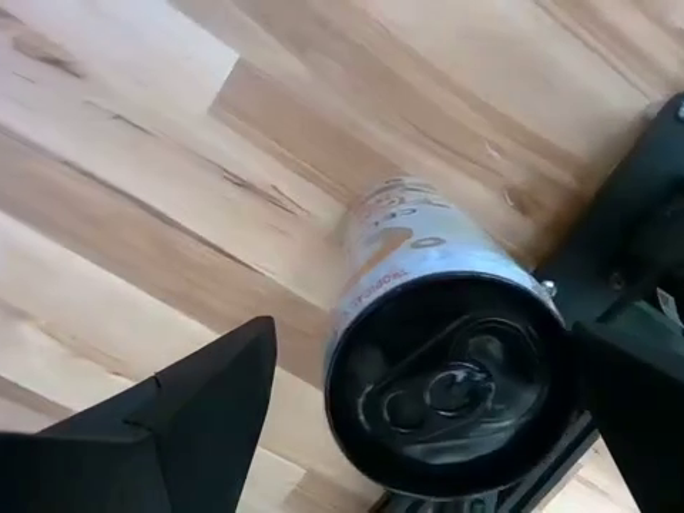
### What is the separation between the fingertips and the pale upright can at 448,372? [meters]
0.011 meters

